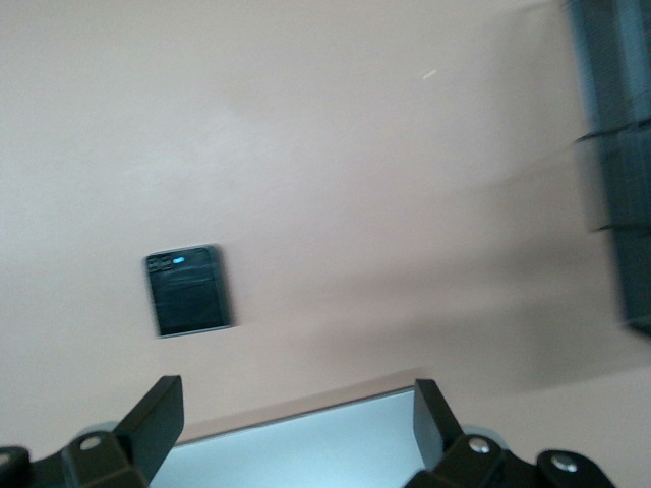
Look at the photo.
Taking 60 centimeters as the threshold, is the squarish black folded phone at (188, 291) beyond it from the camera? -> no
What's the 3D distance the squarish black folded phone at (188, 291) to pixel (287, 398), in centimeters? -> Straight line: 15 centimeters.
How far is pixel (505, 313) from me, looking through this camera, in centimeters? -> Around 39 centimeters.
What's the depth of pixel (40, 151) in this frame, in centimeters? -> Pixel (40, 151) sits about 38 centimeters away.
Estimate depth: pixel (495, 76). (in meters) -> Pixel (495, 76) sits about 0.37 meters away.
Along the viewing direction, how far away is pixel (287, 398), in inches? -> Its depth is about 16 inches.
